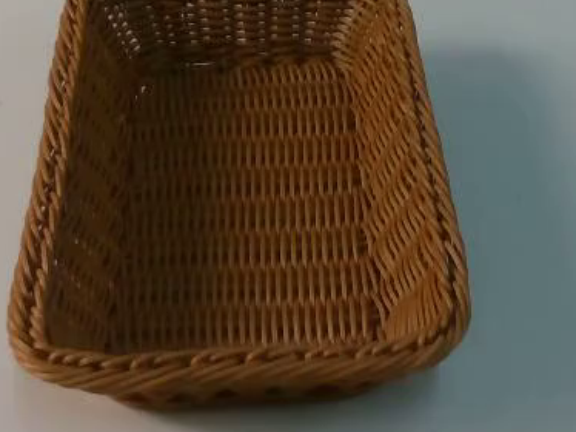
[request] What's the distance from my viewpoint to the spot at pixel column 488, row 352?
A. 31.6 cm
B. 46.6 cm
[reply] B. 46.6 cm
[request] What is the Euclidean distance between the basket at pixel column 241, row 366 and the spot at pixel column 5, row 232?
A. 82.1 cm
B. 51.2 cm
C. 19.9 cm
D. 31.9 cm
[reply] C. 19.9 cm
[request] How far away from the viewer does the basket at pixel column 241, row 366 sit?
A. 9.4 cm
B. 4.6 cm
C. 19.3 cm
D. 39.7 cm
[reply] D. 39.7 cm
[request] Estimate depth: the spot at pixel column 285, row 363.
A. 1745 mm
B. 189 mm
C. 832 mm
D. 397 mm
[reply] D. 397 mm
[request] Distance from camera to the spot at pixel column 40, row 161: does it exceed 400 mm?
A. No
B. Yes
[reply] B. Yes
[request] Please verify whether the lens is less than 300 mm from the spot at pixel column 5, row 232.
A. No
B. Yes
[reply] A. No
